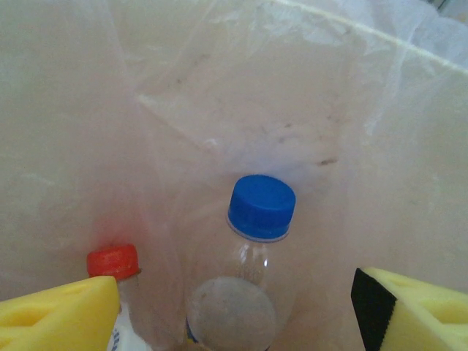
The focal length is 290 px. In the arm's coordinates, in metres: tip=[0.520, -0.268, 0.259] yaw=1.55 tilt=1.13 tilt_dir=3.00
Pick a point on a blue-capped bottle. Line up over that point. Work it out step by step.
Blue-capped bottle: pixel (241, 284)
Spot straight below the gripper: (199, 333)
Offset right in the picture ≈ 0.017 m
Offset up in the picture ≈ 0.018 m
Picture right, in the arm's axes = (cos(yaw), sin(yaw)) = (cos(1.55), sin(1.55)) = (0.021, 1.000)
Picture up, in the arm's axes = (-sin(yaw), cos(yaw)) = (-1.000, 0.021)
Move = offset right * picture right + offset up * picture up = 0.017 * (0.021, 1.000) + 0.018 * (-1.000, 0.021) = (-0.018, 0.017) m
Goal = tip + move = (0.520, -0.268) + (-0.018, 0.017) = (0.502, -0.251) m
Distance to move = sqrt((-0.018)^2 + 0.017^2) = 0.025 m
Lined up to begin with (within 0.02 m)? 0.025 >= 0.02, so no
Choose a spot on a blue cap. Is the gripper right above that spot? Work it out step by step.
Blue cap: pixel (262, 205)
Spot straight below the gripper: (199, 333)
Offset right in the picture ≈ 0.015 m
Offset up in the picture ≈ 0.038 m
Picture right, in the arm's axes = (cos(yaw), sin(yaw)) = (cos(1.55), sin(1.55)) = (0.021, 1.000)
Picture up, in the arm's axes = (-sin(yaw), cos(yaw)) = (-1.000, 0.021)
Move = offset right * picture right + offset up * picture up = 0.015 * (0.021, 1.000) + 0.038 * (-1.000, 0.021) = (-0.038, 0.016) m
Goal = tip + move = (0.520, -0.268) + (-0.038, 0.016) = (0.482, -0.252) m
Distance to move = sqrt((-0.038)^2 + 0.016^2) = 0.041 m
Lined up (within 0.02 m)? 0.041 >= 0.02, so no
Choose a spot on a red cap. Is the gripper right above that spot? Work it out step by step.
Red cap: pixel (115, 261)
Spot straight below the gripper: (199, 333)
Offset right in the picture ≈ -0.054 m
Offset up in the picture ≈ 0.036 m
Picture right, in the arm's axes = (cos(yaw), sin(yaw)) = (cos(1.55), sin(1.55)) = (0.021, 1.000)
Picture up, in the arm's axes = (-sin(yaw), cos(yaw)) = (-1.000, 0.021)
Move = offset right * picture right + offset up * picture up = -0.054 * (0.021, 1.000) + 0.036 * (-1.000, 0.021) = (-0.037, -0.053) m
Goal = tip + move = (0.520, -0.268) + (-0.037, -0.053) = (0.483, -0.321) m
Distance to move = sqrt((-0.037)^2 + (-0.053)^2) = 0.065 m
Lined up (within 0.02 m)? 0.065 >= 0.02, so no
